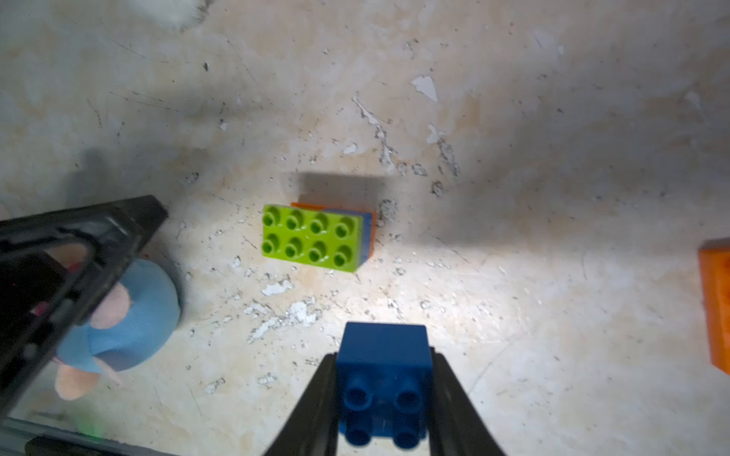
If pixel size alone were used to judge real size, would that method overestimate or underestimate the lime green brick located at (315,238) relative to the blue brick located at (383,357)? underestimate
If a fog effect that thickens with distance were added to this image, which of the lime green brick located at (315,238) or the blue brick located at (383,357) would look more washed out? the lime green brick
